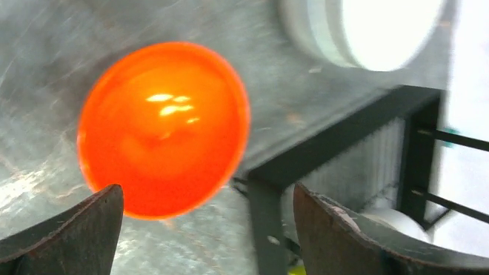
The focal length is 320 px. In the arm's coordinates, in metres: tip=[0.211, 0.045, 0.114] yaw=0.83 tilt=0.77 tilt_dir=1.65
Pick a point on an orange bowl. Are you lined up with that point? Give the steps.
Orange bowl: at (163, 133)
Spot straight below the gripper: (133, 140)
Gap right in the picture ≈ 0.023 m
Gap up in the picture ≈ 0.001 m
Picture right, in the arm's axes = (cos(yaw), sin(yaw)) = (cos(0.83), sin(0.83)) = (0.675, 0.738)
Picture up, in the arm's axes = (-sin(yaw), cos(yaw)) = (-0.738, 0.675)
Move = gap right × picture right + gap up × picture up = 0.023 × (0.675, 0.738) + 0.001 × (-0.738, 0.675) = (0.015, 0.018) m
Goal = tip + move = (0.211, 0.045) + (0.015, 0.018) = (0.226, 0.063) m
Length of the move = √(0.015² + 0.018²) = 0.023 m
Lined up (within 0.02 m)? 0.023 ≥ 0.02, so no
